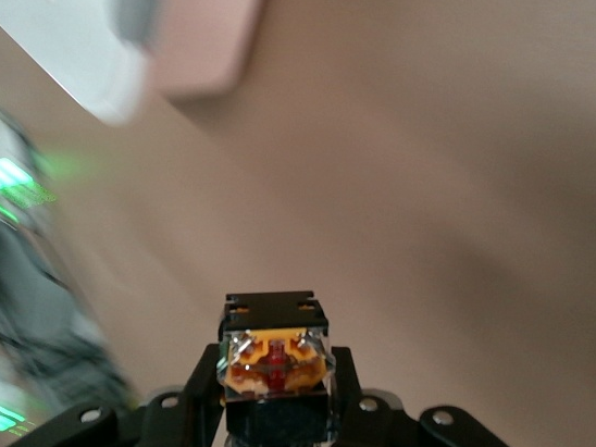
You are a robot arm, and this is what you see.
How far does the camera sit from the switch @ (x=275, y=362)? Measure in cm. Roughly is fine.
I'd say 13 cm.
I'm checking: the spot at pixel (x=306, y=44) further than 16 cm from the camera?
Yes.
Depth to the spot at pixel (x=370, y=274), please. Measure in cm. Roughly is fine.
Around 41 cm.
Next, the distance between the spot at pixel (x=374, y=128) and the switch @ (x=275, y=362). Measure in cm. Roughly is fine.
28 cm
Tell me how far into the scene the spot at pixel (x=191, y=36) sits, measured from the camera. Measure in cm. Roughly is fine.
The camera is 37 cm from the spot at pixel (x=191, y=36).
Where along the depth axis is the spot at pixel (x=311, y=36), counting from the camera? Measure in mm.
It's roughly 384 mm from the lens.
